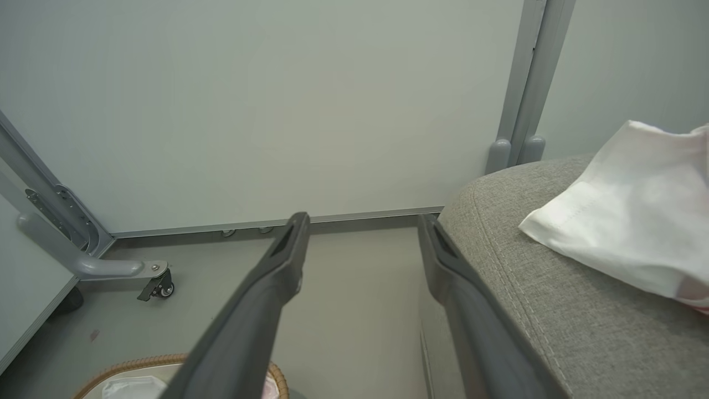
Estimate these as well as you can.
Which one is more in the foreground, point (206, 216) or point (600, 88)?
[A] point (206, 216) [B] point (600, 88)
[B]
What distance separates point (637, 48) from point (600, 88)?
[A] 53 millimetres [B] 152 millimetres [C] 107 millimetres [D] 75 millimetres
[D]
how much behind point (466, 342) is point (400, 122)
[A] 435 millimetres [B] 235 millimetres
[A]
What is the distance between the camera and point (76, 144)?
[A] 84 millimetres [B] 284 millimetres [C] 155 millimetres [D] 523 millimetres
[D]
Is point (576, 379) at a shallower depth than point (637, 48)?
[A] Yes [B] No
[A]
